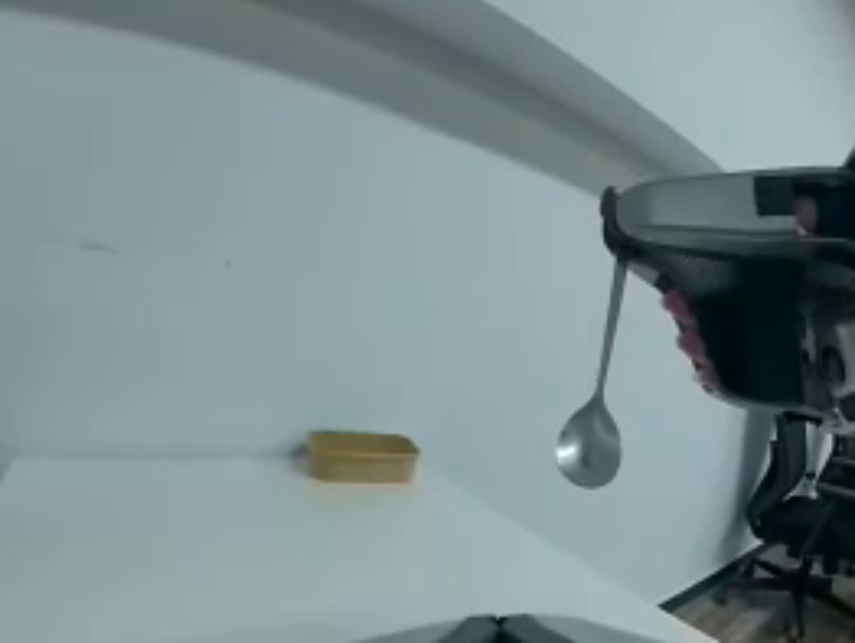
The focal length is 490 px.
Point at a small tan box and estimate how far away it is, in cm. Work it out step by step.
Pixel: (370, 461)
Opposite edges: (308, 456), (416, 456)
Apparent span = 416 - 308 = 108 px
True span ~ 15.8 cm
Depth = focal length * true span / apparent span = 490 * 15.8 / 108 = 71.7 cm
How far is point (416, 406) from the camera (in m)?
0.909
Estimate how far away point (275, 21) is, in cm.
63.9
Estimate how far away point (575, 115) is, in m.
1.057
